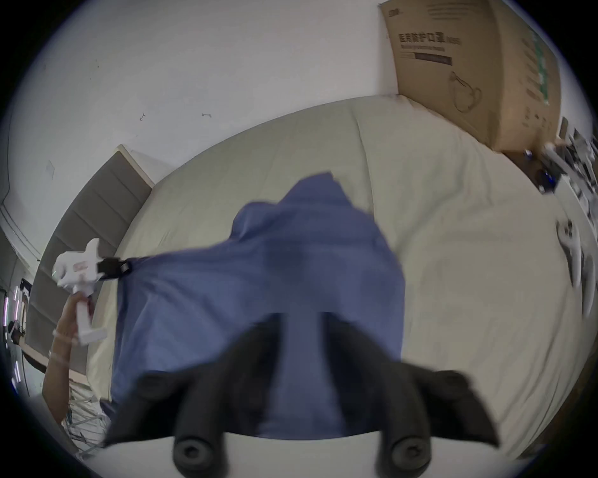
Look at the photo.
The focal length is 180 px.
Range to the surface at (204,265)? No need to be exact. 280 millimetres or so.
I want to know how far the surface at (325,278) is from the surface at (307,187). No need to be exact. The distance is about 162 millimetres.
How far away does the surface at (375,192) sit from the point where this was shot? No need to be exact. Roughly 265 millimetres from the viewpoint.
